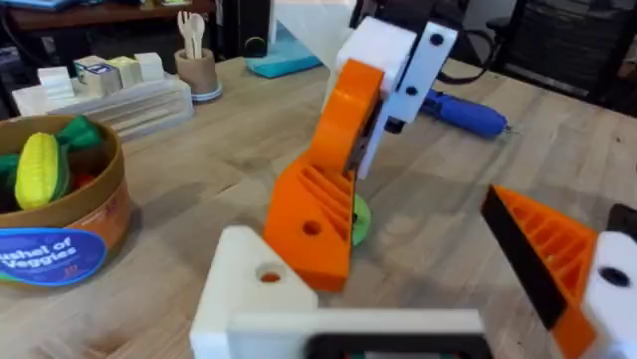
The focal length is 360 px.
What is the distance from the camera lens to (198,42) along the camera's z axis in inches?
22.88

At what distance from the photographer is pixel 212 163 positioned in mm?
470

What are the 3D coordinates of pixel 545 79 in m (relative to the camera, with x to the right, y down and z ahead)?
(0.999, -0.450, 1.572)

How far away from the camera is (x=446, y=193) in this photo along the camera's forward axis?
1.547 feet

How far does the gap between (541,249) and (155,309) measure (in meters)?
0.287

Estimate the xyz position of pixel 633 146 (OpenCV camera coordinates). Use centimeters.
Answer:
(56.4, -6.6, 64.3)

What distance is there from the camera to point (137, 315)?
0.296 m

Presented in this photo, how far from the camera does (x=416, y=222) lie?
422 millimetres

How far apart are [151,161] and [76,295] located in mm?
198

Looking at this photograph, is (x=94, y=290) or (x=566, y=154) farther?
(x=566, y=154)

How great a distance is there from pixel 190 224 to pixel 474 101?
0.601 metres

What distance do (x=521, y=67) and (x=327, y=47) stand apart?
1684 millimetres

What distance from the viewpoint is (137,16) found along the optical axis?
134.3 centimetres

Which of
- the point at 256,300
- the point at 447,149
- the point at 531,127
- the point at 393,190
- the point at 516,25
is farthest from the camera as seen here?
the point at 516,25

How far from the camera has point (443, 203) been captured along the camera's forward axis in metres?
0.454

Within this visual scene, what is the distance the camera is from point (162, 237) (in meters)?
0.364

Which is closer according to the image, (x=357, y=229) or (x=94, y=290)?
(x=94, y=290)

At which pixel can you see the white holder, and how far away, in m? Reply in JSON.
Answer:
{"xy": [244, 289], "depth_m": 0.102}
